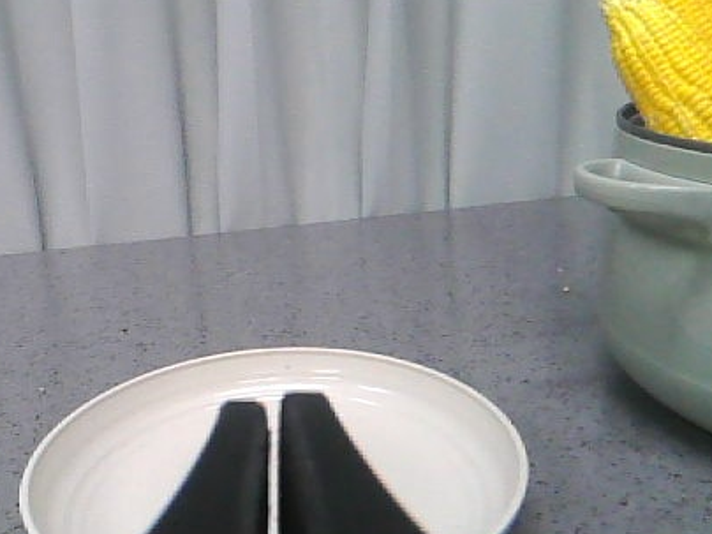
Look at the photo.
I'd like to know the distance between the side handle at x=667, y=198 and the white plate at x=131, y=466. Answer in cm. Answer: 24.4
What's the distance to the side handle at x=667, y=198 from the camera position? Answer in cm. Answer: 34.6
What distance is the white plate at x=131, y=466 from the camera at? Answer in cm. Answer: 37.5
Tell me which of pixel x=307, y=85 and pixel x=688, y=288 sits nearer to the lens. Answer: pixel x=688, y=288
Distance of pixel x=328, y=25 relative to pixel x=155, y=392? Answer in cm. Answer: 44.6
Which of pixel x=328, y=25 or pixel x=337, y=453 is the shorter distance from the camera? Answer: pixel x=337, y=453
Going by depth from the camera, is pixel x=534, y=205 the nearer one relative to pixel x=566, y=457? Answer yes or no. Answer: No.
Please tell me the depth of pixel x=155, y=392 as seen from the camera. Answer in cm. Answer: 41.8
